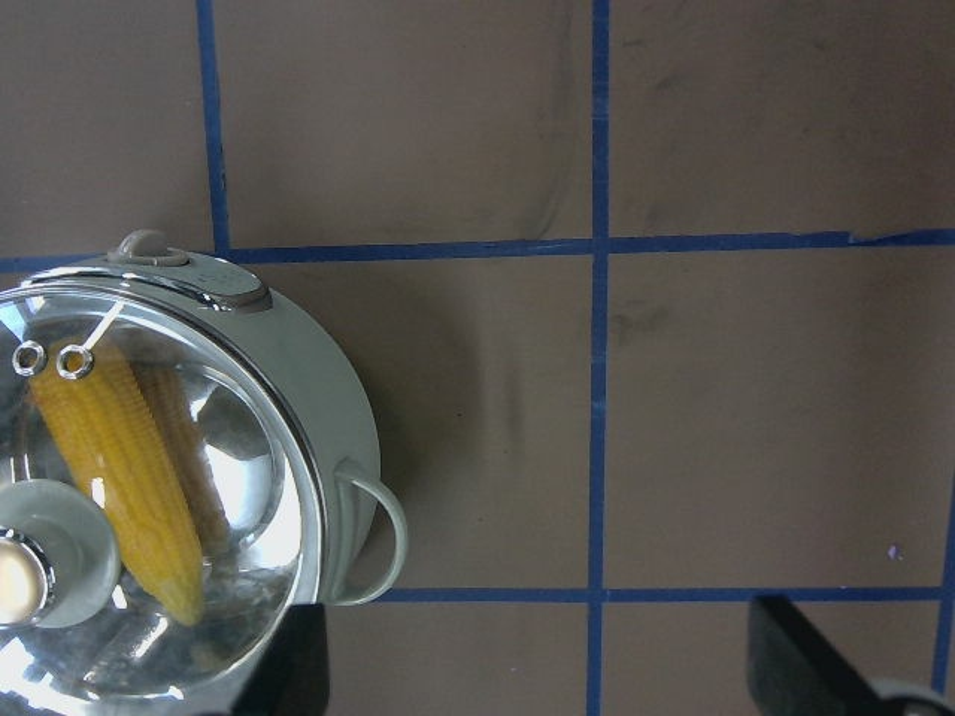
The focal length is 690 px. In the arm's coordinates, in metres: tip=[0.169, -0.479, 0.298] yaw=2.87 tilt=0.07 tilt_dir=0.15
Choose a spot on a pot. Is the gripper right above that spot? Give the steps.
Pot: pixel (340, 433)
Going straight down, the gripper lands at: (527, 392)
Gap right in the picture ≈ -0.099 m
Gap up in the picture ≈ -0.004 m
Picture right, in the arm's axes = (cos(yaw), sin(yaw)) = (cos(2.87), sin(2.87)) = (-0.963, 0.268)
Picture up, in the arm's axes = (-sin(yaw), cos(yaw)) = (-0.268, -0.963)
Move = gap right × picture right + gap up × picture up = -0.099 × (-0.963, 0.268) + (-0.004) × (-0.268, -0.963) = (0.096, -0.023) m
Goal = tip + move = (0.169, -0.479) + (0.096, -0.023) = (0.265, -0.502) m
Length of the move = √(0.096² + (-0.023)²) = 0.099 m
Lined up (within 0.02 m)? 0.099 ≥ 0.02, so no
